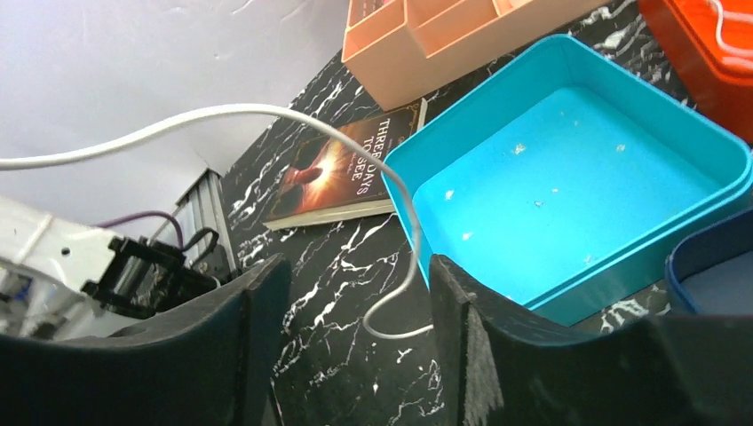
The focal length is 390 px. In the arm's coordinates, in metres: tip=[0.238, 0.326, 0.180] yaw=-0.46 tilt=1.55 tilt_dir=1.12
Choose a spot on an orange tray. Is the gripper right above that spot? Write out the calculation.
Orange tray: pixel (681, 19)
Spot straight below the gripper: (510, 367)
Gap right in the picture ≈ 0.176 m
Gap up in the picture ≈ 0.169 m
Picture right, in the arm's axes = (cos(yaw), sin(yaw)) = (cos(-0.46), sin(-0.46)) = (0.896, -0.444)
Picture up, in the arm's axes = (-sin(yaw), cos(yaw)) = (0.444, 0.896)
Move = gap right × picture right + gap up × picture up = 0.176 × (0.896, -0.444) + 0.169 × (0.444, 0.896) = (0.233, 0.073) m
Goal = tip + move = (0.238, 0.326) + (0.233, 0.073) = (0.471, 0.399) m
Length of the move = √(0.233² + 0.073²) = 0.244 m
Lined up (within 0.02 m)? 0.244 ≥ 0.02, so no
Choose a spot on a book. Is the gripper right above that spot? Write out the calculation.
Book: pixel (330, 190)
Spot straight below the gripper: (510, 367)
Gap right in the picture ≈ -0.152 m
Gap up in the picture ≈ 0.226 m
Picture right, in the arm's axes = (cos(yaw), sin(yaw)) = (cos(-0.46), sin(-0.46)) = (0.896, -0.444)
Picture up, in the arm's axes = (-sin(yaw), cos(yaw)) = (0.444, 0.896)
Move = gap right × picture right + gap up × picture up = -0.152 × (0.896, -0.444) + 0.226 × (0.444, 0.896) = (-0.036, 0.270) m
Goal = tip + move = (0.238, 0.326) + (-0.036, 0.270) = (0.202, 0.596) m
Length of the move = √((-0.036)² + 0.270²) = 0.272 m
Lined up (within 0.02 m)? 0.272 ≥ 0.02, so no
